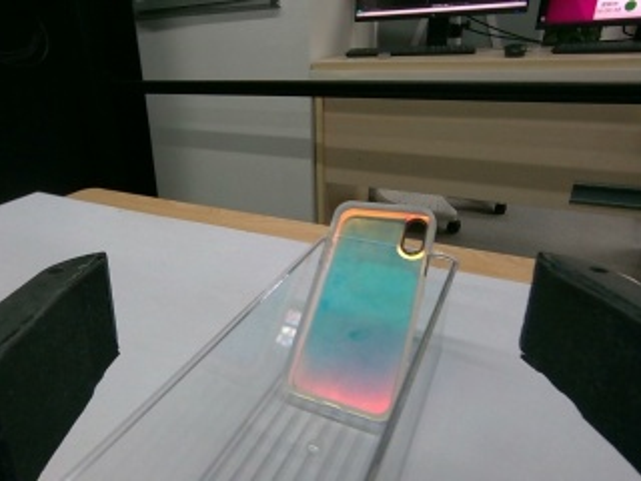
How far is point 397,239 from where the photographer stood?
31.1 centimetres

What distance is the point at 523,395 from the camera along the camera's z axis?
28.3 cm

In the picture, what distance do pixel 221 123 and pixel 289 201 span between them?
39.4cm

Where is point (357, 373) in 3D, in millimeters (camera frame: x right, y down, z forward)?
(23, 84, 277)

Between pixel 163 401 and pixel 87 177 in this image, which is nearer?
pixel 163 401

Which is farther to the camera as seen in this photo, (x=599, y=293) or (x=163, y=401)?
(x=163, y=401)

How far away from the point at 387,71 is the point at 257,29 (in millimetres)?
457

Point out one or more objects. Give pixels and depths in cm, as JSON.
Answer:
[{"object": "phone case", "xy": [363, 309], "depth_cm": 29.4}]

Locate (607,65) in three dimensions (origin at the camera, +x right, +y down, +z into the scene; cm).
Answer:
(70.2, -43.1, 113.2)

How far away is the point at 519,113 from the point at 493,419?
1.195m

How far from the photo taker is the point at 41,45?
122.1 centimetres

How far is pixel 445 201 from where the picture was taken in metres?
1.972

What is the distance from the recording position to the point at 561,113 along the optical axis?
1.232m

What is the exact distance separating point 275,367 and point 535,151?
124.1cm

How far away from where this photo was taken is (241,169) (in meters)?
1.677

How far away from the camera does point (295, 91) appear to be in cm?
117.7

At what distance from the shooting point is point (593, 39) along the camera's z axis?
4.842ft

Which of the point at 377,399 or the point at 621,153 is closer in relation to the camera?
the point at 377,399
